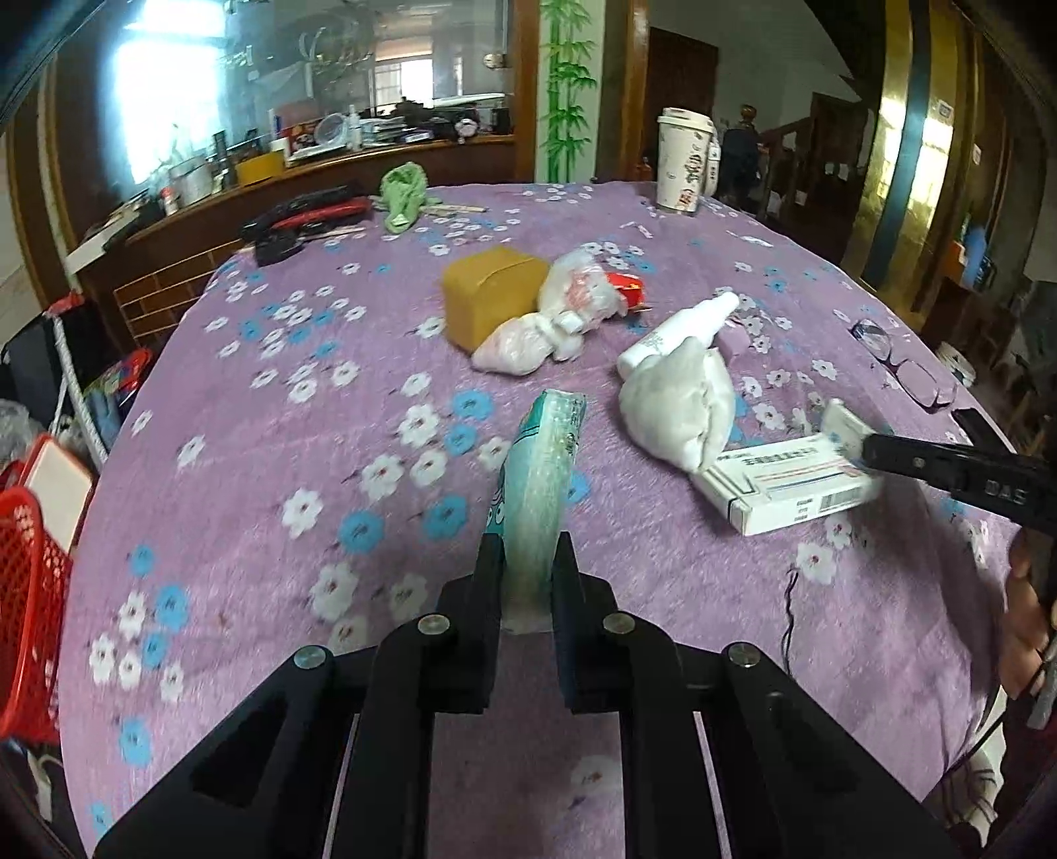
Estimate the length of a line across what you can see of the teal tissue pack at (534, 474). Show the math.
True size: about 8.0 cm
Edges: (510, 633), (548, 389)
Apparent size = sqrt((548 - 510)^2 + (633 - 389)^2) = 247 px
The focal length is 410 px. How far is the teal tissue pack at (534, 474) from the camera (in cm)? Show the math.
Depth = focal length * true size / apparent size = 410 * 8.0 / 247 = 13.3 cm
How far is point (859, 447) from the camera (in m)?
0.172
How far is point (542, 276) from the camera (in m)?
0.241
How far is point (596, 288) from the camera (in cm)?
22.9
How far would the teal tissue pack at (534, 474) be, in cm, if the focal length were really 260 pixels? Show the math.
Depth = focal length * true size / apparent size = 260 * 8.0 / 247 = 8.4 cm
